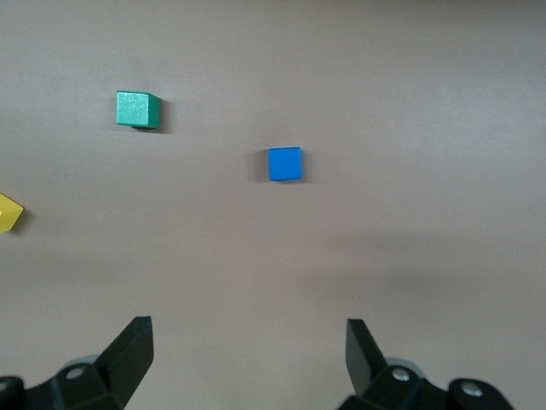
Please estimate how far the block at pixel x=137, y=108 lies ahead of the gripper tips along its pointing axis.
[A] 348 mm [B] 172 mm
A
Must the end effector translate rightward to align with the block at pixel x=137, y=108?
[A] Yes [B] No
B
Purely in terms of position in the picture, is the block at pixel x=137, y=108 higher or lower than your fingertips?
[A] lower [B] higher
B
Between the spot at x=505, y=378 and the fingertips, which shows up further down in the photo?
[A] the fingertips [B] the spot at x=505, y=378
B
